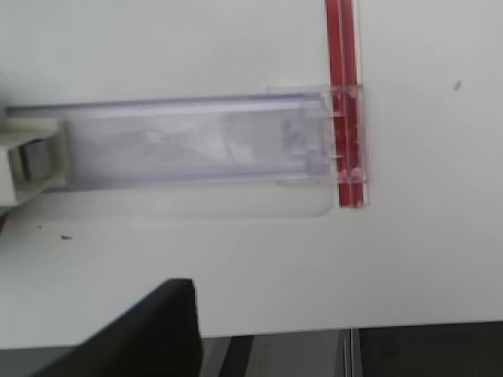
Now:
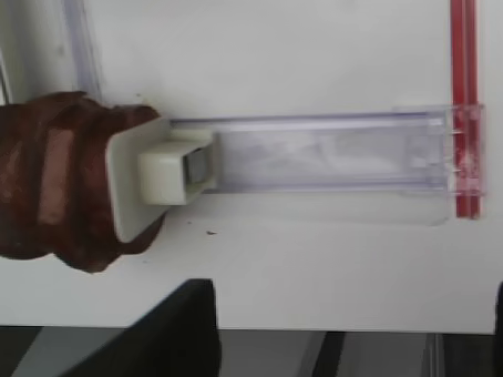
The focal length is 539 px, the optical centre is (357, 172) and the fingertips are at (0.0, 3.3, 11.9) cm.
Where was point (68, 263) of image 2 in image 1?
out of view
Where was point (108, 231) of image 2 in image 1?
out of view
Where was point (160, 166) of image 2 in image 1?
out of view
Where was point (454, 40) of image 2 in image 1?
[329, 16]
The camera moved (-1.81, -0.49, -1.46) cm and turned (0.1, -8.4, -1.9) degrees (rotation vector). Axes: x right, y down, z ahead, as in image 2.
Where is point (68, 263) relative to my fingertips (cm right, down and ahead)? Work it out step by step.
Same point in image 1: out of view, so can't triangulate
Depth ~ 20.1 cm
Right of the camera = (x - centre x) * depth / focal length = (68 - 357) * 20.1 / 539 = -10.8 cm
Down from the camera = (y - centre y) * depth / focal length = (263 - 172) * 20.1 / 539 = 3.4 cm
Offset = (right, down, depth) - fingertips = (-10.8, 3.4, 20.1) - (0.0, 3.3, 11.9) = (-10.8, 0.1, 8.2) cm
If I closed now, would that point be between the fingertips? no
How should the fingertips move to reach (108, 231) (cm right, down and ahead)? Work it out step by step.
Same point in image 1: out of view, so can't triangulate
Depth ~ 19.6 cm
Right of the camera = (x - centre x) * depth / focal length = (108 - 357) * 19.6 / 539 = -9.1 cm
Down from the camera = (y - centre y) * depth / focal length = (231 - 172) * 19.6 / 539 = 2.1 cm
Offset = (right, down, depth) - fingertips = (-9.1, 2.1, 19.6) - (0.0, 3.3, 11.9) = (-9.1, -1.2, 7.7) cm
If I closed now, would that point be between the fingertips? no
